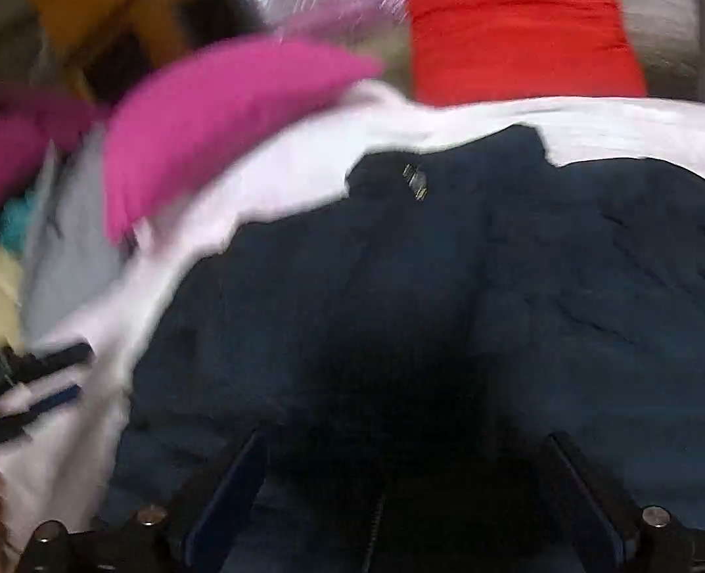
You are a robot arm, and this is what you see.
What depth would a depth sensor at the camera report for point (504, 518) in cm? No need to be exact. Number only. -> 14
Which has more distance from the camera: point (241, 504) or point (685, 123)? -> point (685, 123)
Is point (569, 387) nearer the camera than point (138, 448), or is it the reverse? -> point (569, 387)
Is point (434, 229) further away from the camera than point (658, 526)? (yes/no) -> Yes.
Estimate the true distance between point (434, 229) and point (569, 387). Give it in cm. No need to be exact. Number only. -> 15
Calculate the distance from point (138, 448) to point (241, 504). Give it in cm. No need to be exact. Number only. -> 22
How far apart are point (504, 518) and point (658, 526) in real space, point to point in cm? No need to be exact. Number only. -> 10
